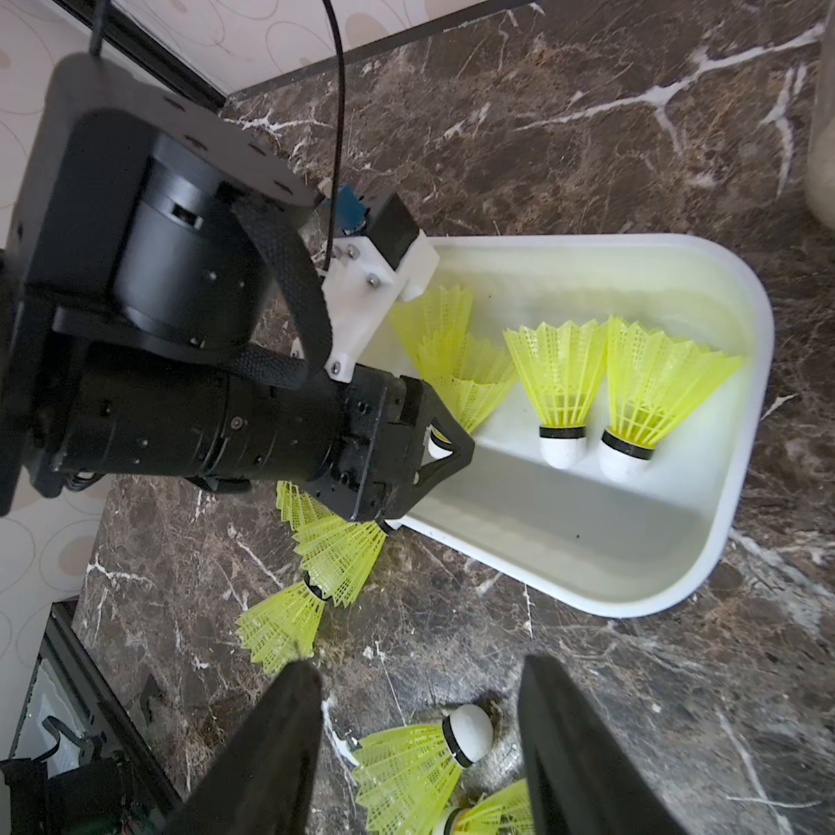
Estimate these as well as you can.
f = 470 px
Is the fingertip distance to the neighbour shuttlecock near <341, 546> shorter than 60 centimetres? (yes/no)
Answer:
yes
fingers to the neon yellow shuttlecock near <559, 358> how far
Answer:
approx. 19.4 centimetres
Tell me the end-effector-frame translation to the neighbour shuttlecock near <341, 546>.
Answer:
left 5.7 centimetres; down 13.4 centimetres; forward 19.0 centimetres
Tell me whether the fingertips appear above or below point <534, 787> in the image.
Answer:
above
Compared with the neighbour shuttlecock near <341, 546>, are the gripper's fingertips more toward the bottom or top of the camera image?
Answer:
bottom
